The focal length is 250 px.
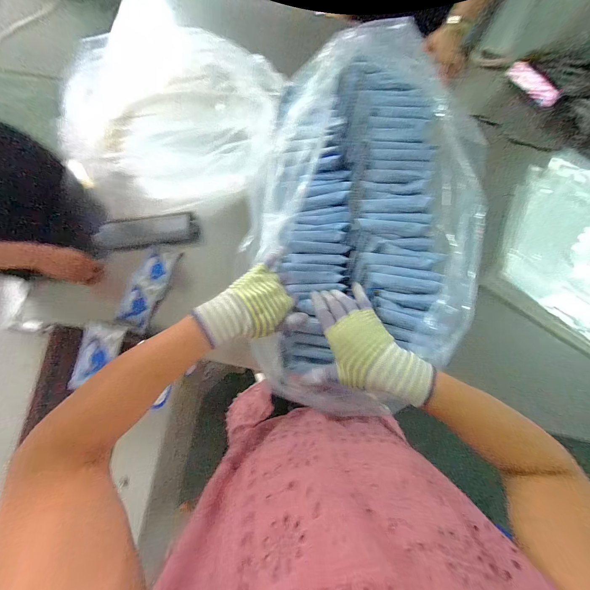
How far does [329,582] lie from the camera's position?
160 millimetres

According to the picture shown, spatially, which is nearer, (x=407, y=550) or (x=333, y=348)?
(x=407, y=550)

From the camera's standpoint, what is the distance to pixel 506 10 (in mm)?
732

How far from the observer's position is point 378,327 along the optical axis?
1.093ft

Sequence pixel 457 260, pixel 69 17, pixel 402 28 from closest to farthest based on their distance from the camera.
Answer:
pixel 457 260 → pixel 402 28 → pixel 69 17

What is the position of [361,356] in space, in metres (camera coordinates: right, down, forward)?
(0.086, 0.079, 0.321)

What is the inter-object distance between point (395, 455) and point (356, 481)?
56mm

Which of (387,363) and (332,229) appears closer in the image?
(387,363)

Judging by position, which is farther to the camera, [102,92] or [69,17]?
[69,17]

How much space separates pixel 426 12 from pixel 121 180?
0.969 m

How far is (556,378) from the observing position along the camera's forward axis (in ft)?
2.397

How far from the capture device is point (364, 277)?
0.397 metres

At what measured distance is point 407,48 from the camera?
0.422 m

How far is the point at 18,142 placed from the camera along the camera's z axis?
0.547 metres

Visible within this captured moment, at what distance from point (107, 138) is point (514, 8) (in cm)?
120.6

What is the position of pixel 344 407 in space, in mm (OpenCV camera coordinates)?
(67, 153, 336)

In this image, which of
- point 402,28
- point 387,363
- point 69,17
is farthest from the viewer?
point 69,17

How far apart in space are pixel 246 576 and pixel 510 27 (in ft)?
4.208

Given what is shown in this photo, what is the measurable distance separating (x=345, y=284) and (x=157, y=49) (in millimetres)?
944

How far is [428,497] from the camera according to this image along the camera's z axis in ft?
0.729

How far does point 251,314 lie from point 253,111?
2.116 feet

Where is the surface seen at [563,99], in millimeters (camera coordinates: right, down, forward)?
(725, -530, 673)

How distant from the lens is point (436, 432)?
34.8 centimetres
